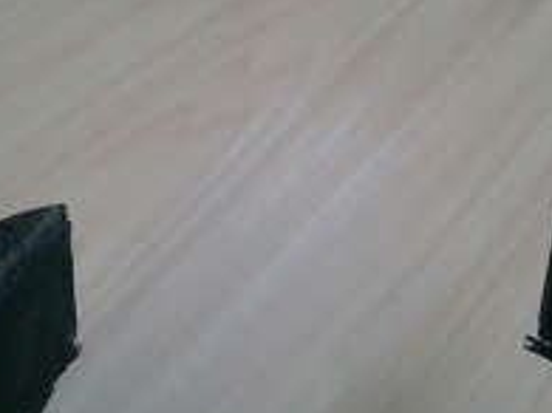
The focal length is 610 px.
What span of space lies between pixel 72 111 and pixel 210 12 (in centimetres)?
8.2

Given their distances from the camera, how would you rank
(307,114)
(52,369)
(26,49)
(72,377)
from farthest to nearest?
1. (26,49)
2. (307,114)
3. (72,377)
4. (52,369)

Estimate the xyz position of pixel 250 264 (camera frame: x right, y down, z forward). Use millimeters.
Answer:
(-8, 18, 190)

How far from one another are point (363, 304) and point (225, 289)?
0.041 m

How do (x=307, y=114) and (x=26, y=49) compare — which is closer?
(x=307, y=114)

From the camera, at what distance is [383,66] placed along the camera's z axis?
25.0 centimetres

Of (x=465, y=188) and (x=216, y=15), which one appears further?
(x=216, y=15)

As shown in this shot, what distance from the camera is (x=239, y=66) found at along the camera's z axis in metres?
0.250

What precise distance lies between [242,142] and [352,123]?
0.139ft

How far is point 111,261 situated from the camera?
19.0 centimetres

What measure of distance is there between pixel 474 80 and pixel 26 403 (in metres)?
0.213

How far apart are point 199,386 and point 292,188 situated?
75mm

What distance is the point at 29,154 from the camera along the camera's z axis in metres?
0.218

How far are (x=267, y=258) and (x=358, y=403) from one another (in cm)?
5.1

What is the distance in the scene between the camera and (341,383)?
167 mm

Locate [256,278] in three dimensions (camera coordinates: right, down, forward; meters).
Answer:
(-0.006, 0.022, 0.187)

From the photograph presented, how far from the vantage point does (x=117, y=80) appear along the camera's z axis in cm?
24.4

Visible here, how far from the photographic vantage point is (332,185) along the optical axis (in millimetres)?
210

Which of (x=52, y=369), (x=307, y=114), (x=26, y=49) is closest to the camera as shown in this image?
(x=52, y=369)

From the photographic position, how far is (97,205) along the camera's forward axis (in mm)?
204

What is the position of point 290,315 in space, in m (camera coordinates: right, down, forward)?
(0.004, 0.032, 0.180)

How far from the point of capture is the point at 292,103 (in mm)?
236

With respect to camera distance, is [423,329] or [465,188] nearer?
[423,329]
